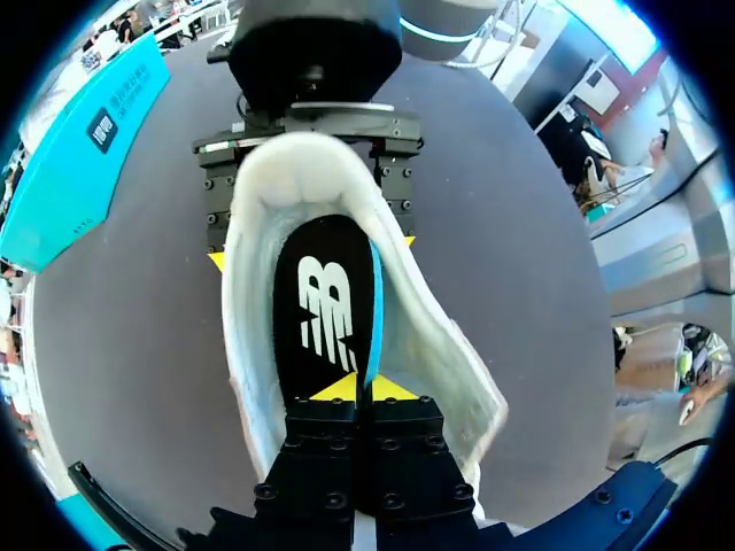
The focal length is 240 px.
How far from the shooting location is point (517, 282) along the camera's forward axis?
0.204 meters

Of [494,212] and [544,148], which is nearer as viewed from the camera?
[494,212]

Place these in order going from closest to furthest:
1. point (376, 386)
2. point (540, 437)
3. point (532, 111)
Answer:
1. point (376, 386)
2. point (540, 437)
3. point (532, 111)

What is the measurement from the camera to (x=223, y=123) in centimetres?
20.6

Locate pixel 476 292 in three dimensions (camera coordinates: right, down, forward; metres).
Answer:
(0.096, 0.009, 0.195)

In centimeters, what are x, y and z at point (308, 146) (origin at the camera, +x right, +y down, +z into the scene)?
(-1.8, -4.3, 6.8)

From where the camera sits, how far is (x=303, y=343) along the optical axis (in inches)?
4.61

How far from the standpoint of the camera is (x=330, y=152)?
2.81 inches

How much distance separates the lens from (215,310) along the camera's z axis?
0.530ft

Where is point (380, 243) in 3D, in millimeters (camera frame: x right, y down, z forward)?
(6, -16, 101)

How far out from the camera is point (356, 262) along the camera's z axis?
0.375 ft

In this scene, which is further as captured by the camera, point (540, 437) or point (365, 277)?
point (540, 437)

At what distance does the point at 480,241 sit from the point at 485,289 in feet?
0.151

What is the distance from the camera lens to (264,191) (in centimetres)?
7.7

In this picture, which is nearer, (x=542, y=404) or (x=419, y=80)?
(x=542, y=404)

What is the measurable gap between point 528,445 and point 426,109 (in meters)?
0.411

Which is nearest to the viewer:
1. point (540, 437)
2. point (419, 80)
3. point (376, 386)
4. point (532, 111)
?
point (376, 386)

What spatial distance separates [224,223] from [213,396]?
130 mm

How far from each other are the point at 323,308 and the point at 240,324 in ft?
0.137

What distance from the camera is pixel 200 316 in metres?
0.158

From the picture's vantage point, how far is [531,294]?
20.4cm

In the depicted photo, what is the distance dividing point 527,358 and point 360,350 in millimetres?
180

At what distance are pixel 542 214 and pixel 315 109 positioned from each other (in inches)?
11.01
